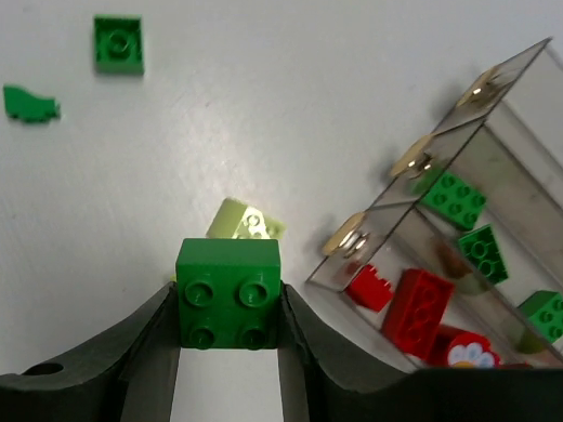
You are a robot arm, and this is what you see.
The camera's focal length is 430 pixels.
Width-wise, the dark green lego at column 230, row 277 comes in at 3.2 cm.
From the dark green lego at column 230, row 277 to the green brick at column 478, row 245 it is 28.0 cm.
